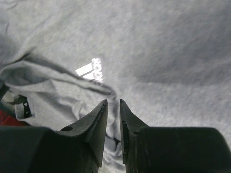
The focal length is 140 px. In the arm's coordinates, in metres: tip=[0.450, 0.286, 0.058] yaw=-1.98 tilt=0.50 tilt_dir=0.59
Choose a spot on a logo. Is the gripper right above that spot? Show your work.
Logo: at (90, 70)
Spot straight below the gripper: (125, 86)
Offset right in the image ≈ -0.049 m
Offset up in the image ≈ 0.013 m
Image right, in the arm's axes = (cos(yaw), sin(yaw)) = (cos(-1.98), sin(-1.98)) = (-0.398, -0.917)
Image up, in the arm's axes = (-sin(yaw), cos(yaw)) = (0.917, -0.398)
Move = offset right × image right + offset up × image up = -0.049 × (-0.398, -0.917) + 0.013 × (0.917, -0.398) = (0.031, 0.040) m
Goal = tip + move = (0.450, 0.286) + (0.031, 0.040) = (0.481, 0.326) m
Distance to move = √(0.031² + 0.040²) = 0.051 m
Lined up (within 0.02 m)? 0.051 ≥ 0.02, so no
